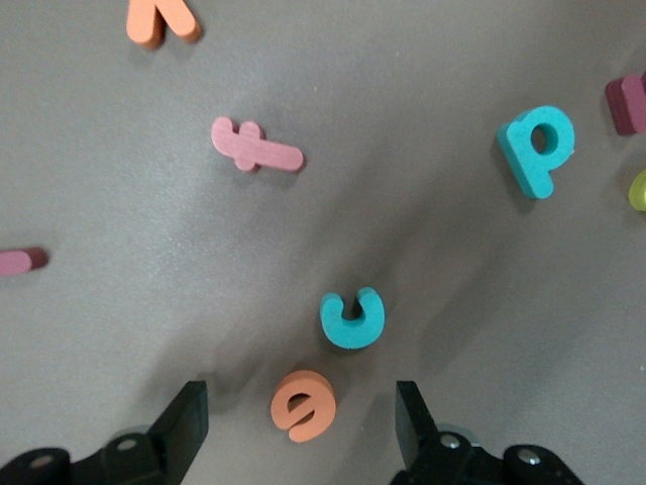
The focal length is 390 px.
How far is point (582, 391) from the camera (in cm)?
16.6
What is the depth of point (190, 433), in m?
0.136
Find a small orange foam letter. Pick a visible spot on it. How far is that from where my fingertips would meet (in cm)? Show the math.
Where the fingertips would meet: at (301, 395), depth ≈ 16.4 cm
Small orange foam letter: at (144, 25), depth ≈ 13.0 cm
Forward = object depth - fingertip depth = 13.0 - 16.4 = -3.4 cm
Right of the fingertips ≈ -5.1 cm
Down from the fingertips ≈ -13.7 cm
Straight-line distance = √(forward² + right² + down²) = √((-3.4)² + (-5.1)² + (-13.7)²) = 15.0 cm
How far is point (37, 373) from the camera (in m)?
0.149
